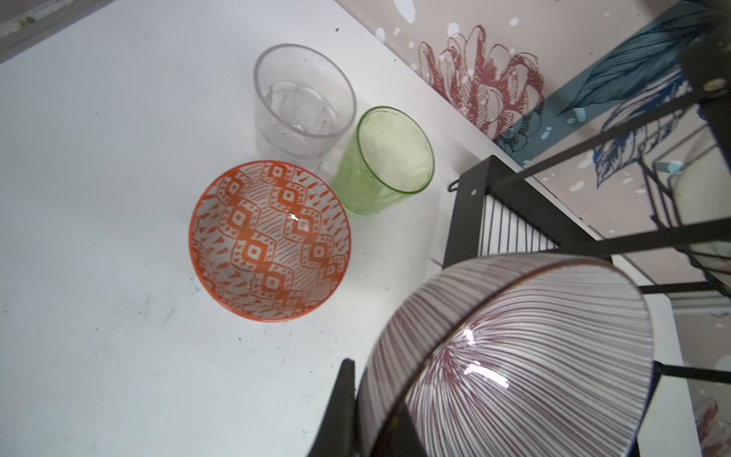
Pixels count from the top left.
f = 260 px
[request] Which is closer to where the photo was taken from, the striped bowl at pixel (508, 365) or the orange floral bowl at pixel (270, 229)?
Options: the orange floral bowl | the striped bowl
[reply] the striped bowl
[request] Let me check the distance from the orange floral bowl at pixel (270, 229) to the striped bowl at pixel (508, 365).
Options: 0.206 meters | 0.101 meters
[reply] 0.206 meters
[request] Please work out how wide the orange floral bowl at pixel (270, 229) is.
Options: 0.245 meters | 0.117 meters
[reply] 0.117 meters
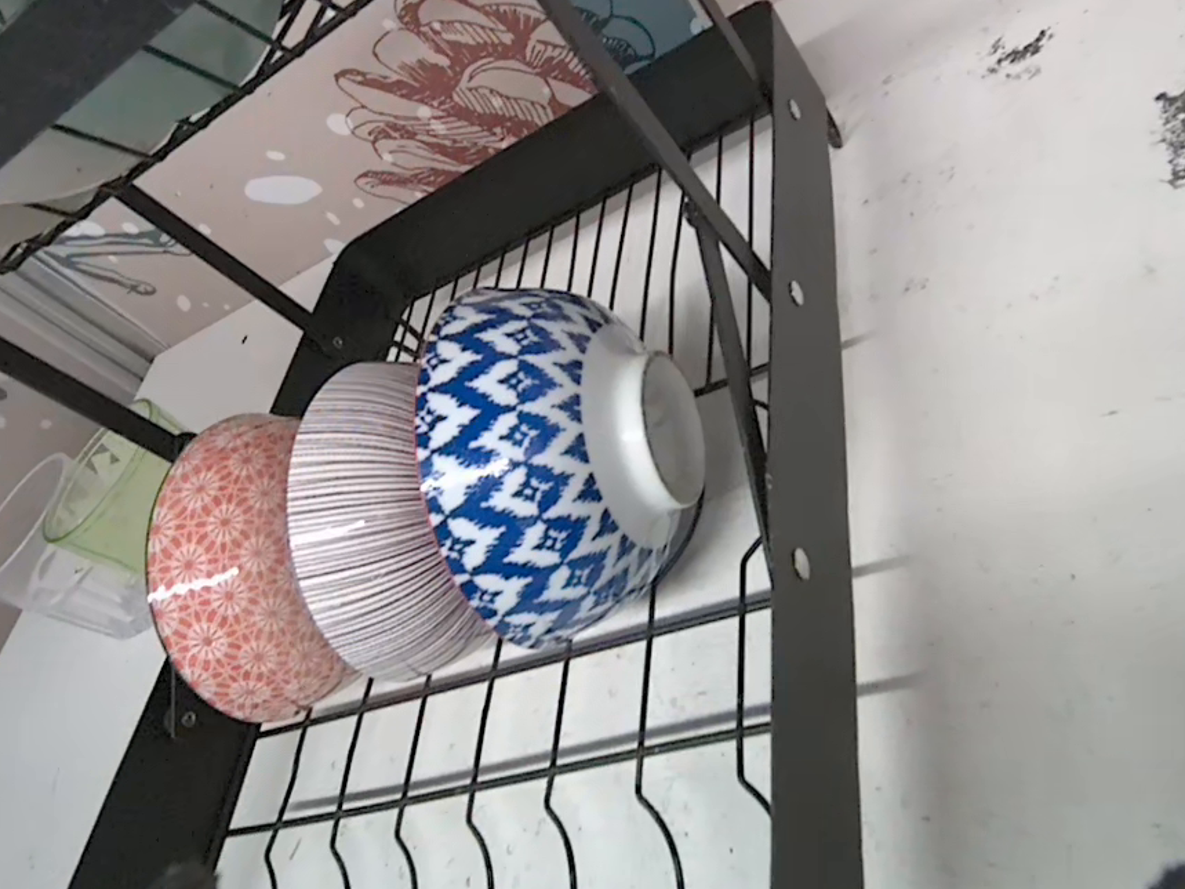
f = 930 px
[request] Let me check the distance from the pink bowl at pixel (254, 656) to the dish rack at pixel (502, 846).
Options: 0.213 meters | 0.112 meters
[reply] 0.112 meters
[request] Please work out how wide the blue-patterned bowl at pixel (558, 420) is.
Options: 0.090 meters | 0.062 meters | 0.132 meters | 0.193 meters
[reply] 0.090 meters
